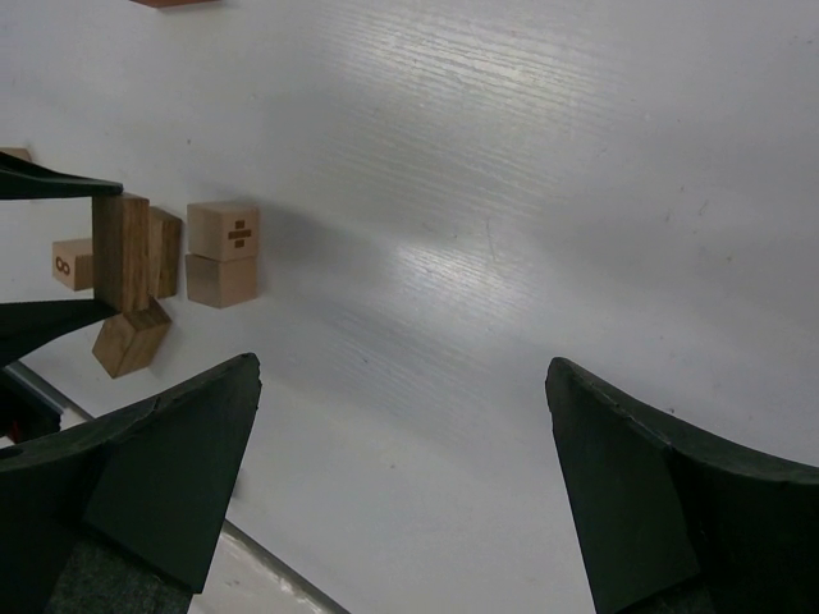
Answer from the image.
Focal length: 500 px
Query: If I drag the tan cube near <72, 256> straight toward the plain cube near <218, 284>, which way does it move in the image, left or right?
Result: Right
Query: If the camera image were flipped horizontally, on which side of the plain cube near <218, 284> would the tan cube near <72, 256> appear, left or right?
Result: Right
